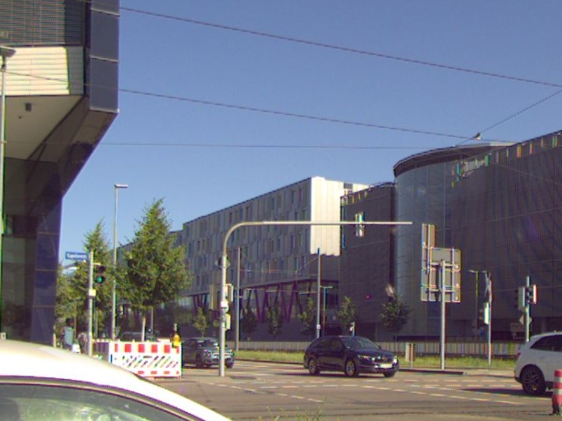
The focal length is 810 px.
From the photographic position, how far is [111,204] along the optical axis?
40968 millimetres

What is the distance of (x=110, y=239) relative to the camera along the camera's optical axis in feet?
134

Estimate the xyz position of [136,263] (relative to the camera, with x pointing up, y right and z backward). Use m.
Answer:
(-2.34, -6.36, -35.92)

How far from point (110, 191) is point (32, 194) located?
943 cm

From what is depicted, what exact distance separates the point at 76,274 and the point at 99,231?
279cm

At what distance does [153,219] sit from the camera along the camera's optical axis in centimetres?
3660

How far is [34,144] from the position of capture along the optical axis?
32.8 m

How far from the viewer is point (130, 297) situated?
1407 inches

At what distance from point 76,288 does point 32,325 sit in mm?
10967

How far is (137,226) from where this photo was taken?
36.2m

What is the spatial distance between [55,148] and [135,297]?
273 inches

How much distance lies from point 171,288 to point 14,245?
6816 millimetres

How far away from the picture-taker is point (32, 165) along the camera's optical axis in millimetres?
34665

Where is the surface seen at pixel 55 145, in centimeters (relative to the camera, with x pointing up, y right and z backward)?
(234, -894, -3299)

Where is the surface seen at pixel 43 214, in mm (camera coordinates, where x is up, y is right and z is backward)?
(-243, -9177, -31806)

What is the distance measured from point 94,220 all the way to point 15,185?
11.2 m

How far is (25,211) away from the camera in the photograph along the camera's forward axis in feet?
127

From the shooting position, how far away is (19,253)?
34599 millimetres
